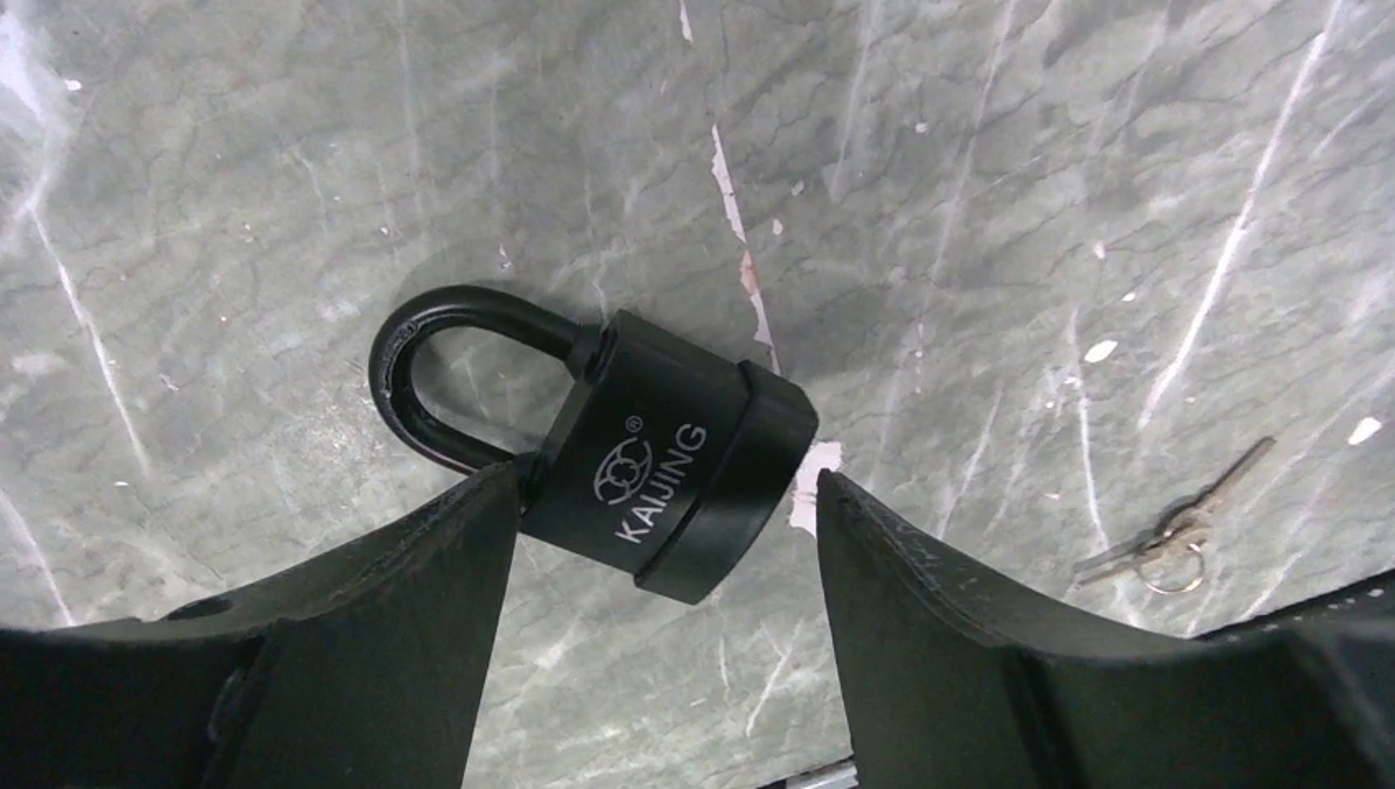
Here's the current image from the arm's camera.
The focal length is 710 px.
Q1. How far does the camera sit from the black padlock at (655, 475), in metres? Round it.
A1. 0.15 metres.

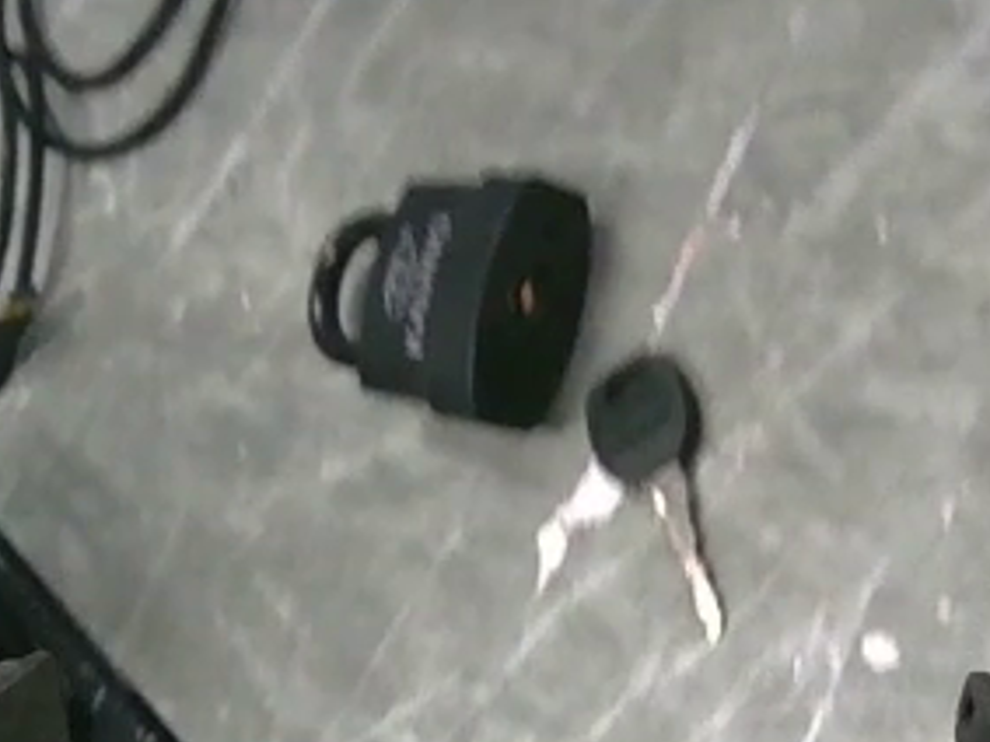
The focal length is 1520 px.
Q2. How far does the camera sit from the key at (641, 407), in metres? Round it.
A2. 0.33 metres.

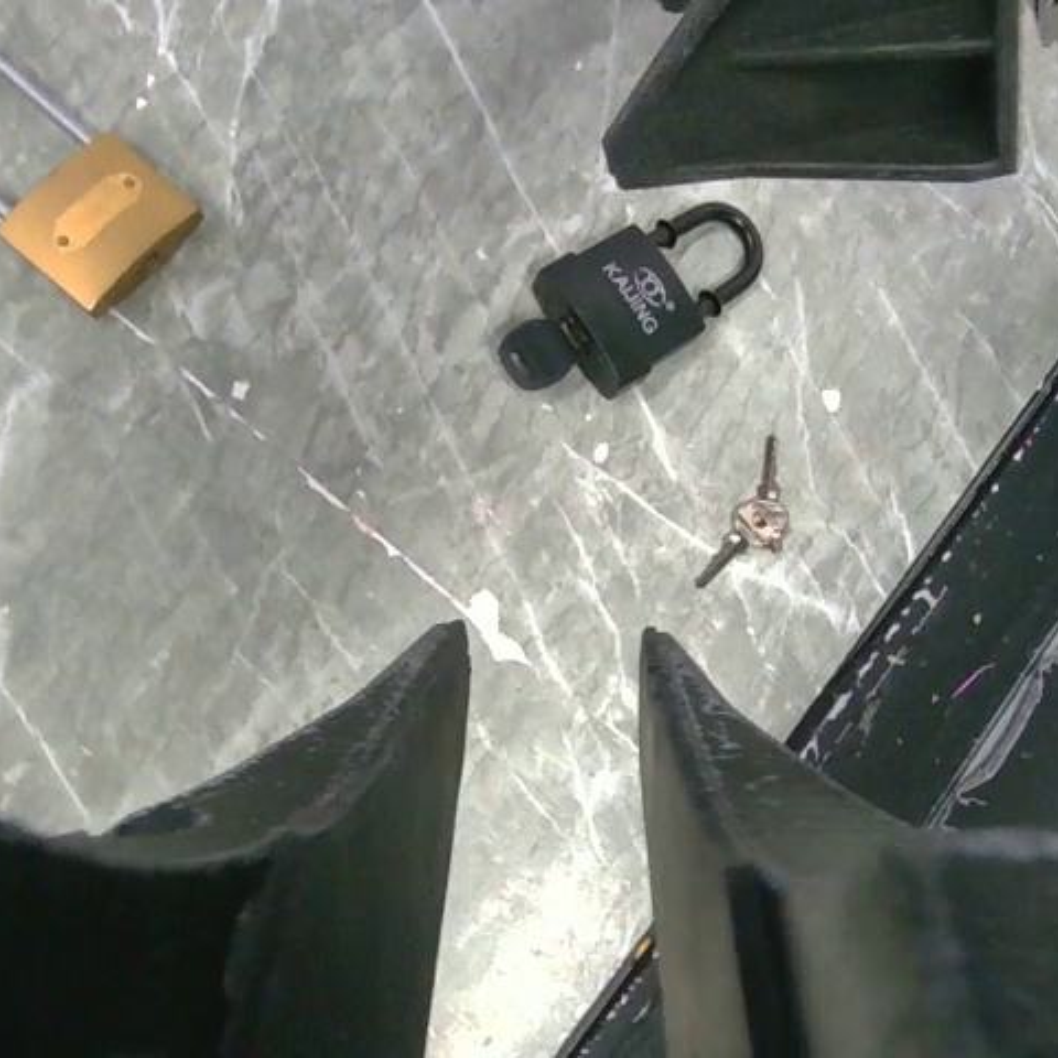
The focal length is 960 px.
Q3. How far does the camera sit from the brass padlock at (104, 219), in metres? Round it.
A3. 0.35 metres.

